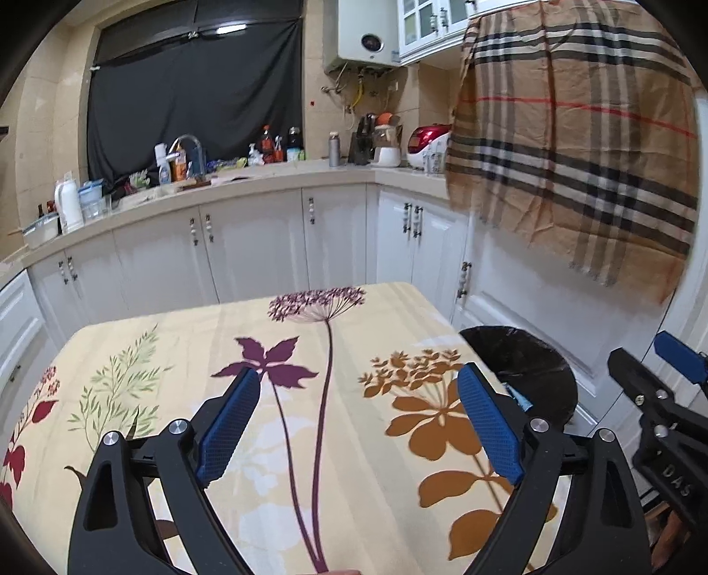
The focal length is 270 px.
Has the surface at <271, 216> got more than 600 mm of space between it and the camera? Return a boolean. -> True
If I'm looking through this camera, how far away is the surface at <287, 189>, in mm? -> 1033 mm.
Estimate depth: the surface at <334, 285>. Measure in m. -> 1.343 m.
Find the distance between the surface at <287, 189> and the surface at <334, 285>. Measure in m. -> 0.522 m.
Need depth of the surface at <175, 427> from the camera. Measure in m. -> 0.062 m.
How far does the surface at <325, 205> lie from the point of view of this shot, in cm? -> 112.7 cm.
